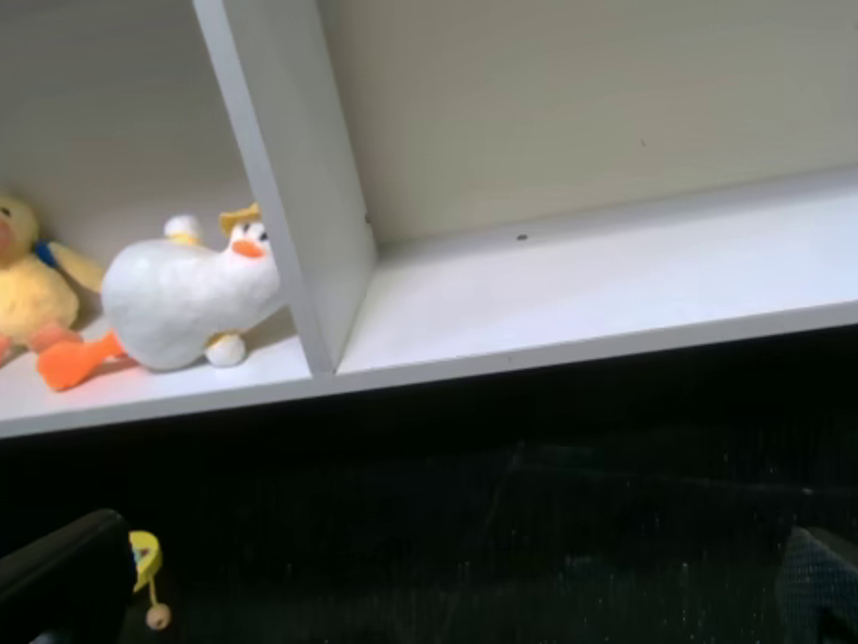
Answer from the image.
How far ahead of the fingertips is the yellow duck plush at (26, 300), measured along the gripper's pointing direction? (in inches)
12.5
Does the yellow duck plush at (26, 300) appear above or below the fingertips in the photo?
above
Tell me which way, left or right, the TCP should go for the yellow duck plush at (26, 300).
left
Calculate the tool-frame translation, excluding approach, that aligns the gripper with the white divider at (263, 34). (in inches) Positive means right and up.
(-3.2, 2.7)
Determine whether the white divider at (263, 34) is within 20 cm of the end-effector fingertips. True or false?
false
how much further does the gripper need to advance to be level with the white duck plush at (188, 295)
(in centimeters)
23.9
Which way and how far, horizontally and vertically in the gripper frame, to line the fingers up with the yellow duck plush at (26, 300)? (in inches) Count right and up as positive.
(-11.3, -4.0)
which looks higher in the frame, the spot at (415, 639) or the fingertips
the fingertips
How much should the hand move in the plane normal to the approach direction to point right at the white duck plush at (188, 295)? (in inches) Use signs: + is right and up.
(-5.3, -2.4)
